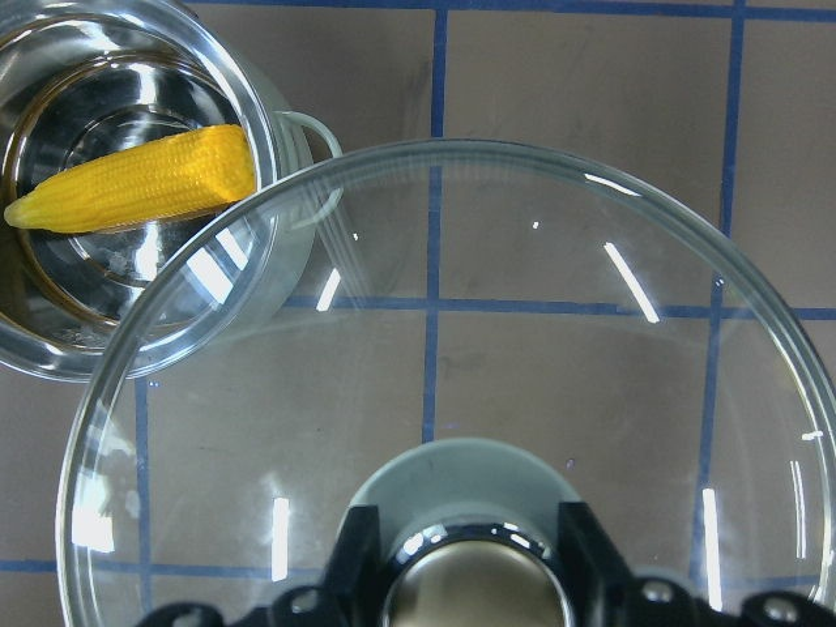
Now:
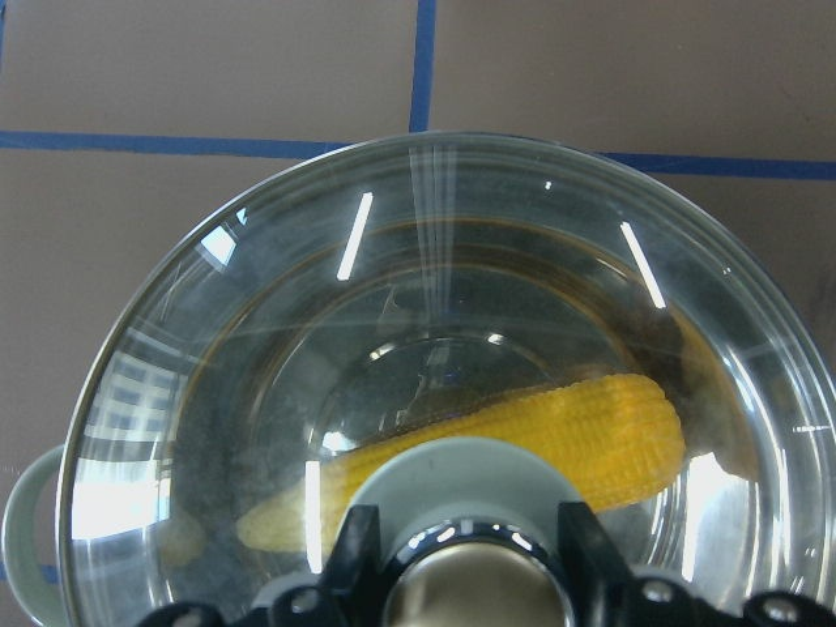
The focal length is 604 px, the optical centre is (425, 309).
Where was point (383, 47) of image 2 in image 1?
out of view
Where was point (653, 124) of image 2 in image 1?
out of view
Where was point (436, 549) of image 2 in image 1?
moved
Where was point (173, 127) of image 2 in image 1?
out of view
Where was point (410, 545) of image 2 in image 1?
moved
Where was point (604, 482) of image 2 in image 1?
[194, 177]
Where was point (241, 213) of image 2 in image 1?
out of view
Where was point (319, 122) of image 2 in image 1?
out of view
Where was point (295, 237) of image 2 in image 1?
out of view
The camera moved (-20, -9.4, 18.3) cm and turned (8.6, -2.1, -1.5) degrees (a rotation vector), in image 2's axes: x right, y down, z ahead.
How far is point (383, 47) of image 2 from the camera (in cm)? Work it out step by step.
Match in image 1: out of view, so can't triangulate
Depth by eye ≈ 32.9 cm
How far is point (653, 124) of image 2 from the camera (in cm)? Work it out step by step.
Match in image 1: out of view, so can't triangulate
Depth by eye ≈ 32.2 cm
